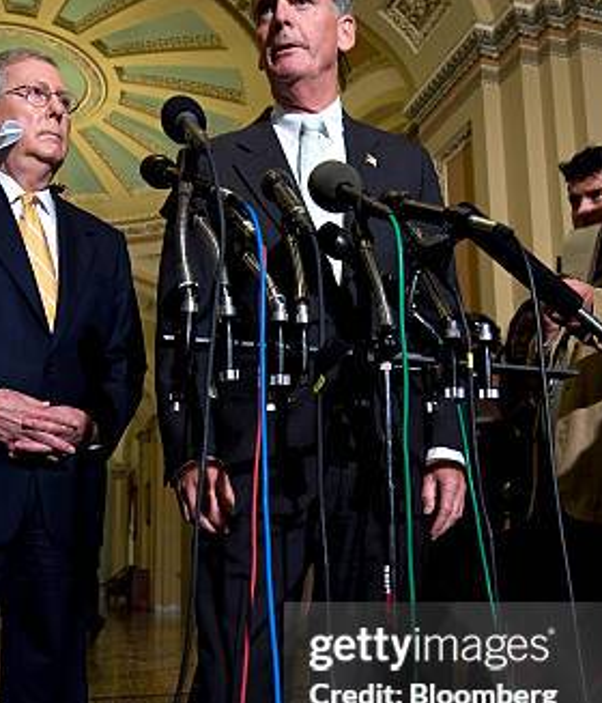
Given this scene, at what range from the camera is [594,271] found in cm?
242

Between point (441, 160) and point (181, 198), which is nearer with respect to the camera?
point (181, 198)

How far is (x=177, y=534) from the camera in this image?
1404 centimetres

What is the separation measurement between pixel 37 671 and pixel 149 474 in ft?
44.6

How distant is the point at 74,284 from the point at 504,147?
191 inches

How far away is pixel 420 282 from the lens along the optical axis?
128 cm

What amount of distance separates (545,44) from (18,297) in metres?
5.09

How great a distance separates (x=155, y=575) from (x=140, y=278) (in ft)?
16.7

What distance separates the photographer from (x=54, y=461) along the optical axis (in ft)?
4.90

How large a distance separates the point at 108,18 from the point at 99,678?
607 centimetres

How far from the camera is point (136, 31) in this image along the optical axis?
335 inches

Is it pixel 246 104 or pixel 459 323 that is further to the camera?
pixel 246 104

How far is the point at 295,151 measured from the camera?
1492 mm

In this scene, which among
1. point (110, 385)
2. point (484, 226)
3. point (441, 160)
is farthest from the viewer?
point (441, 160)

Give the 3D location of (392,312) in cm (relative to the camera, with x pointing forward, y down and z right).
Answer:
(113, -5, 12)

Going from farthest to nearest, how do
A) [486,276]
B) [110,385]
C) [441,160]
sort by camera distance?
[441,160], [486,276], [110,385]

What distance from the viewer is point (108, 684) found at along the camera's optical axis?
16.5 ft

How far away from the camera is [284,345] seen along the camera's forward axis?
113 centimetres

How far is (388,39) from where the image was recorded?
23.0 feet

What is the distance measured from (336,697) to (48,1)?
818 cm

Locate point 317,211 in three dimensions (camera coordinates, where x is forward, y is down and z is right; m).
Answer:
(1.49, -0.24, 0.03)

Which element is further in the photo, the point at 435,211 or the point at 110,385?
the point at 110,385

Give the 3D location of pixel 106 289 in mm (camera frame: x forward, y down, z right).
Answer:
(1737, -125, -401)
